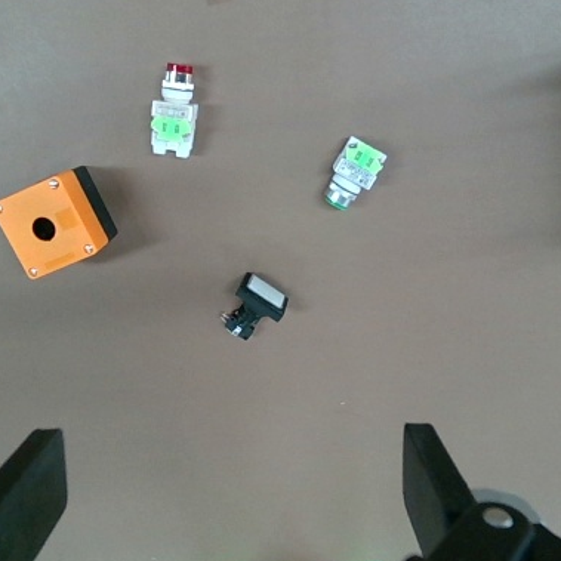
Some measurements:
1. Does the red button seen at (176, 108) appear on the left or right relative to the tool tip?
left
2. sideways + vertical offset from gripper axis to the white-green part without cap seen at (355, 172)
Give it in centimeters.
right: 8.4cm, then up: 7.6cm
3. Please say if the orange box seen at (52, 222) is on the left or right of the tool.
left
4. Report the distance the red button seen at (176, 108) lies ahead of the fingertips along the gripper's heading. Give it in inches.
roughly 14.3in
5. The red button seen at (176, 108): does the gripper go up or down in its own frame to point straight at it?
up
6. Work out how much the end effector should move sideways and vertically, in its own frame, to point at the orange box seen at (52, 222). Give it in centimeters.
left: 18.9cm, then up: 3.1cm
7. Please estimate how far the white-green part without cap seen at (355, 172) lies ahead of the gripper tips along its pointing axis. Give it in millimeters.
roughly 363mm
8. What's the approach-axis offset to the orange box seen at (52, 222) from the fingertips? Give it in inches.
roughly 13.9in
